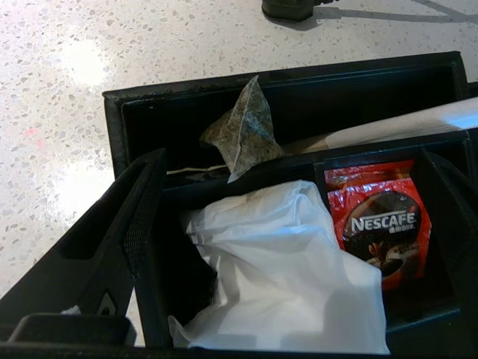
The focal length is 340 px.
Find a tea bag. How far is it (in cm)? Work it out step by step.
Location: (240, 134)
Opposite edges: (212, 144), (271, 115)
Apparent size = √((271 − 212)² + (144 − 115)²) = 66 px
Real size ≈ 2.7 cm
Depth = focal length × real size / apparent size = 340 × 2.7 / 66 = 13.9 cm
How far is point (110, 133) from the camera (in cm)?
13.3
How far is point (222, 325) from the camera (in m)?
0.13
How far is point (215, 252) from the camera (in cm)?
14.2
